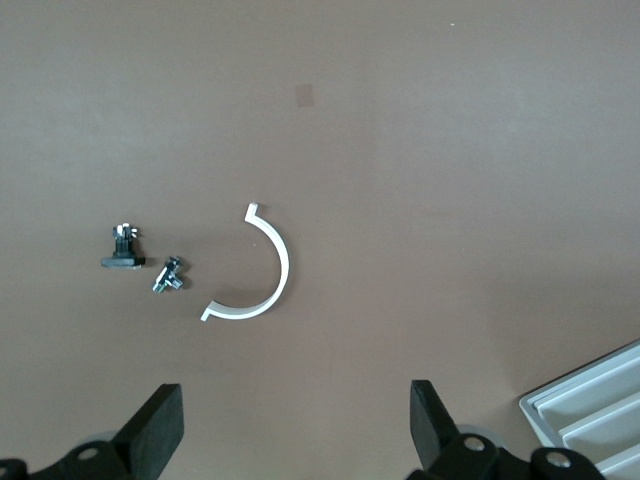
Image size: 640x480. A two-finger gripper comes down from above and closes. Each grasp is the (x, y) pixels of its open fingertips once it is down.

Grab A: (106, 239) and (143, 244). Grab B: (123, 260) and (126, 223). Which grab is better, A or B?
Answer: A

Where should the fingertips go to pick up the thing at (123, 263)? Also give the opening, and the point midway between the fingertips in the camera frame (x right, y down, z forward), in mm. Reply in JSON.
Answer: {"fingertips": [[100, 257], [140, 245]], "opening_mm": 67, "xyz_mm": [-308, 11, 584]}

